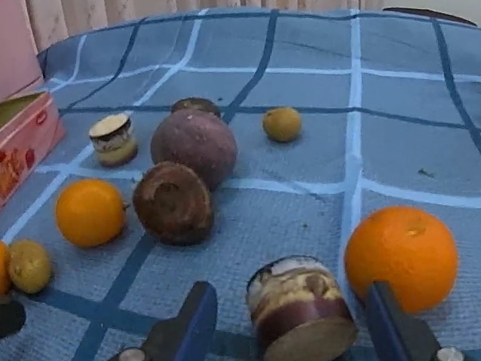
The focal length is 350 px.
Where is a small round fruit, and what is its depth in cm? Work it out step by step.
Location: (281, 123)
Endpoints: (261, 125), (301, 125)
Size in pixels = 301 - 261 = 40 px
Real size ≈ 2.8 cm
Depth = focal length · real size / size in pixels = 350 · 2.8 / 40 = 24.5 cm
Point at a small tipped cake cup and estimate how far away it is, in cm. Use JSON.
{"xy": [302, 313], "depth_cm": 10.4}
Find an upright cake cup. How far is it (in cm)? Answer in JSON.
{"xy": [113, 139], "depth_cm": 22.1}
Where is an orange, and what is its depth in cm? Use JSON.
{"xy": [402, 259], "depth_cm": 11.9}
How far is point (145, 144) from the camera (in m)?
0.26
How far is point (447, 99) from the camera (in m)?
0.31
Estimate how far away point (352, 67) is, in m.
0.36
